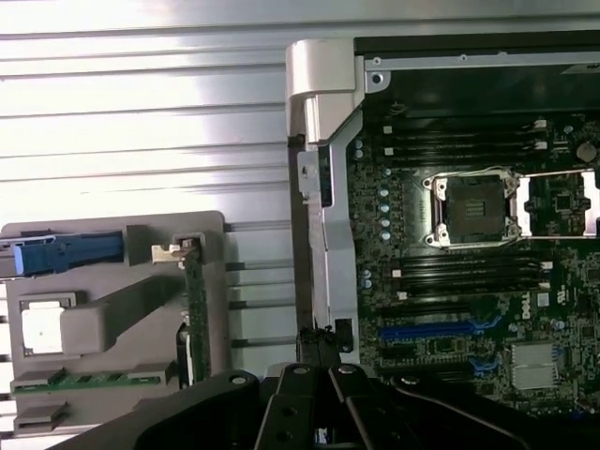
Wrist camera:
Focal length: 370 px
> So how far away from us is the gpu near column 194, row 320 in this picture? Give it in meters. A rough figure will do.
0.30 m from the camera.
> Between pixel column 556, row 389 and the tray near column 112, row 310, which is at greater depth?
I think pixel column 556, row 389.
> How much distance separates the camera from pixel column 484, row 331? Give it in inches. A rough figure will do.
It's about 14 in away.
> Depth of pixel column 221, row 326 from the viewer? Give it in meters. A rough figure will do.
Its depth is about 0.37 m.
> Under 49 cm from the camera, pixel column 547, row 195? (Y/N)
Y
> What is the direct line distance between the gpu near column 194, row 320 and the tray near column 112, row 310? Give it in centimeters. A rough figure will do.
Around 7 cm, point to point.
